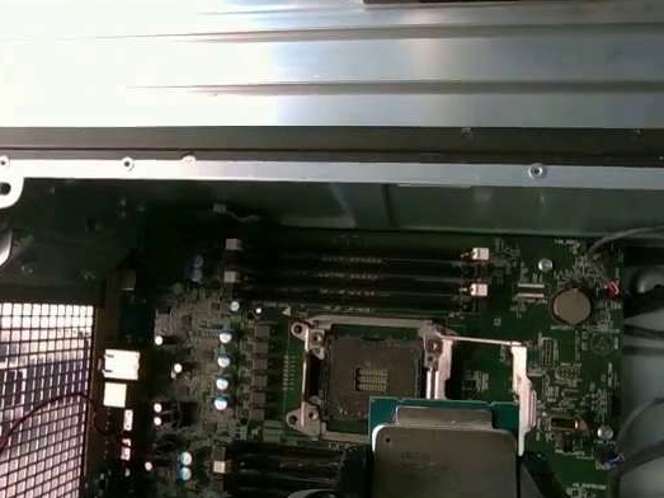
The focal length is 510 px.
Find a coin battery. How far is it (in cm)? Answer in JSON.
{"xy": [569, 304], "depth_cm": 28.3}
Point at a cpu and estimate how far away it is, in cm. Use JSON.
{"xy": [444, 478], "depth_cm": 14.8}
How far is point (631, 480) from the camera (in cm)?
28.6
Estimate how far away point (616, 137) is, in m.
0.150
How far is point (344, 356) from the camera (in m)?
0.303
